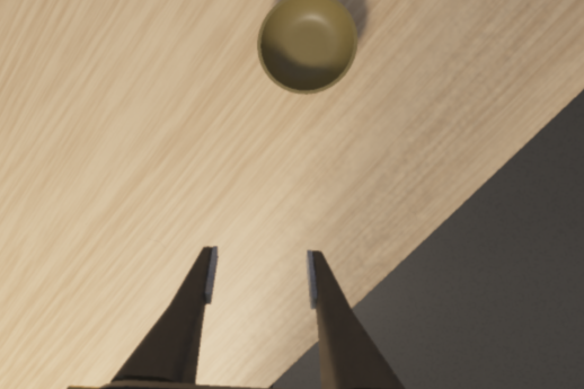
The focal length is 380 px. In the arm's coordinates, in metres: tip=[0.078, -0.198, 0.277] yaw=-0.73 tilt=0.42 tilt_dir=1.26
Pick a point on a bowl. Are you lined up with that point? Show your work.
Bowl: pixel (307, 43)
Where the gripper would land: (306, 149)
Gap right in the picture ≈ -0.003 m
Gap up in the picture ≈ 0.094 m
Picture right, in the arm's axes = (cos(yaw), sin(yaw)) = (cos(-0.73), sin(-0.73)) = (0.745, -0.667)
Picture up, in the arm's axes = (-sin(yaw), cos(yaw)) = (0.667, 0.745)
Move = gap right * picture right + gap up * picture up = -0.003 * (0.745, -0.667) + 0.094 * (0.667, 0.745) = (0.060, 0.072) m
New position = tip + move = (0.078, -0.198) + (0.060, 0.072) = (0.138, -0.126) m
Length of the move = sqrt(0.060^2 + 0.072^2) = 0.094 m
Lined up (within 0.02 m)? 0.094 >= 0.02, so no
